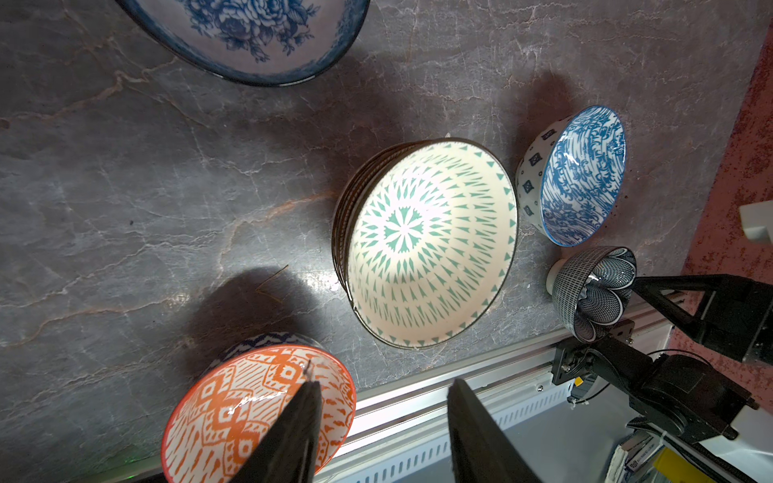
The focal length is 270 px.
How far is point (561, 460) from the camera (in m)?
0.530
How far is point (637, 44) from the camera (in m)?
0.314
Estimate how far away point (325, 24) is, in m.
0.158
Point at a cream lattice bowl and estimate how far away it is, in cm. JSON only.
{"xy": [422, 259], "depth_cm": 20.8}
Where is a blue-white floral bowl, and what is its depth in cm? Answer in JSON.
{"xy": [573, 165], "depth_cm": 29.2}
